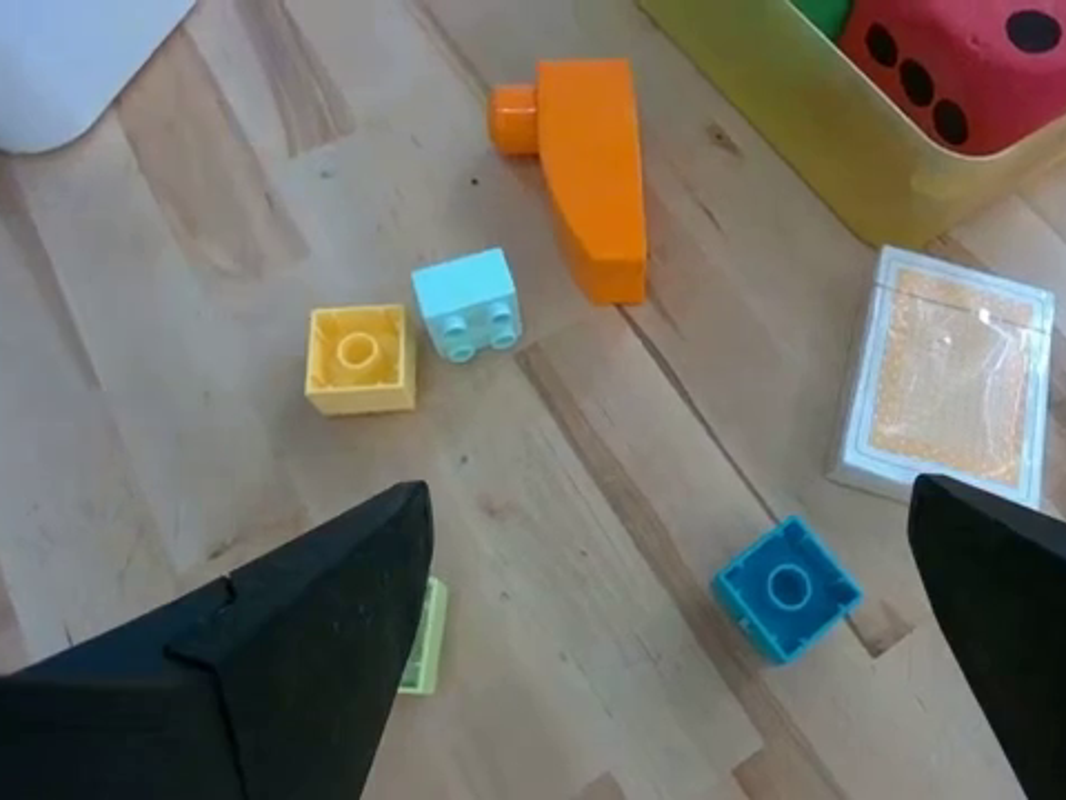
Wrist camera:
Question: To push the yellow block at x=360, y=381 away from the orange block at x=567, y=118, should I put my hand on the left or right side of the yellow block at x=360, y=381, as seen from the camera?
Answer: Right.

Question: Which side of the orange block at x=567, y=118 is the yellow block at x=360, y=381 not on, right or left?
Answer: Right.

Question: After turning the picture upside down, would the green block at x=429, y=663 end up nearer the top edge than the orange block at x=567, y=118?
Answer: Yes.

